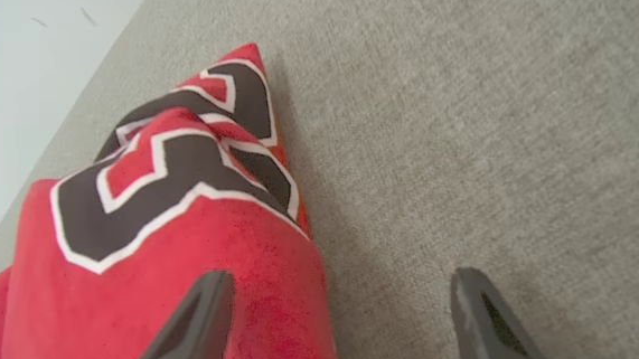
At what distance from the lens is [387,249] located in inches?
5.28

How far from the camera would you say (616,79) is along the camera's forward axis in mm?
106

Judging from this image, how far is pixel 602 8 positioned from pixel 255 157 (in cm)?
9.5

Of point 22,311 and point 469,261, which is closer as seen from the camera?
point 469,261

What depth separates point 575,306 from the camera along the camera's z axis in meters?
0.094

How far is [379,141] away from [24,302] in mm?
113

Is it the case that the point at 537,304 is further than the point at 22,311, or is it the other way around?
the point at 22,311

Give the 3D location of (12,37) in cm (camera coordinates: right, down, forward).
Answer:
(-30.3, -13.8, 59.5)

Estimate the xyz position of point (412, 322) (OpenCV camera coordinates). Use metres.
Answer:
(0.021, 0.032, 0.120)

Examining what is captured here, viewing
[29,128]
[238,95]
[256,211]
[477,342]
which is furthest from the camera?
[29,128]

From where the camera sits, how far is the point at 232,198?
0.451ft

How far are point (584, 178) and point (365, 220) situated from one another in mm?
57

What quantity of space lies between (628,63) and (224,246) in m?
0.093

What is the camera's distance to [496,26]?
0.135 m

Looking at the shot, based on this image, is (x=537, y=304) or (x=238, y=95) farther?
(x=238, y=95)

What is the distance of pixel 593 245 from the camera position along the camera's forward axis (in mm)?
96

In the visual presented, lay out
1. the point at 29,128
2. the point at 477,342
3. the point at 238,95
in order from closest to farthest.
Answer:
1. the point at 477,342
2. the point at 238,95
3. the point at 29,128

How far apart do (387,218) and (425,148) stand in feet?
0.065

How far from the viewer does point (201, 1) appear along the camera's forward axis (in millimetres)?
315

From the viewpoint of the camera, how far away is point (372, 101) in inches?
6.29

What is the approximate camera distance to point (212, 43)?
279 mm

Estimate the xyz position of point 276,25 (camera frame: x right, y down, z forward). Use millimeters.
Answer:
(-16, -58, 224)

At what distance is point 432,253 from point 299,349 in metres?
0.037
